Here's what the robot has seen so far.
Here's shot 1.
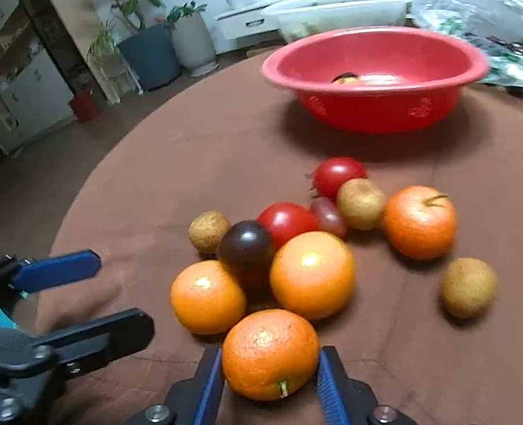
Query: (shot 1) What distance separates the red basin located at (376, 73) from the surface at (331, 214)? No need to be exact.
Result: 23 cm.
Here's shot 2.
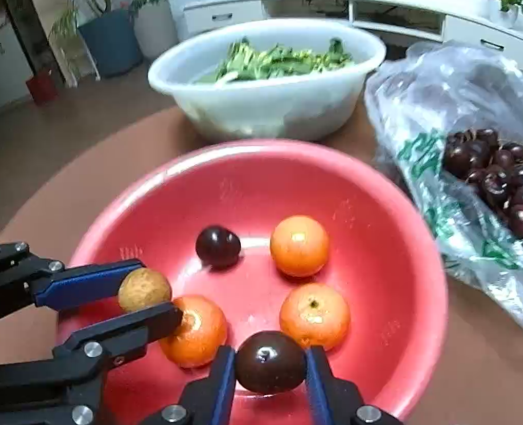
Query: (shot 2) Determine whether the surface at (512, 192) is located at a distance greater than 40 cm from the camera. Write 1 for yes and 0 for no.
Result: 0
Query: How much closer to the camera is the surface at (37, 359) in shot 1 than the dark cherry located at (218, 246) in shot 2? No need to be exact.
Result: 12 cm.
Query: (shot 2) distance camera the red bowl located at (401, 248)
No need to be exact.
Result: 14 cm.
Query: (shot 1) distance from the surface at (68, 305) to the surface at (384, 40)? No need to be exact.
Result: 39 cm.
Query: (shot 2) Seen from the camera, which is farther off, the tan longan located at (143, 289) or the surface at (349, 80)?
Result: The surface at (349, 80).
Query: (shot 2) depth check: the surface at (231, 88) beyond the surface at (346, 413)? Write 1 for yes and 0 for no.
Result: 1
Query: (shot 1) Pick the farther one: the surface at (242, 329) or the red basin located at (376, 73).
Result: The red basin located at (376, 73).
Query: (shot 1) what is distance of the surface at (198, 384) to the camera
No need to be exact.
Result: 9 cm.
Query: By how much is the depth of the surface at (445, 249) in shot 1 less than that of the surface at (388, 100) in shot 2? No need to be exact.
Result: 8 cm.
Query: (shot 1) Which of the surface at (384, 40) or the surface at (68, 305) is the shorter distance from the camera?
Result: The surface at (68, 305).
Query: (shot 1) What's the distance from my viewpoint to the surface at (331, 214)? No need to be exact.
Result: 17 cm.
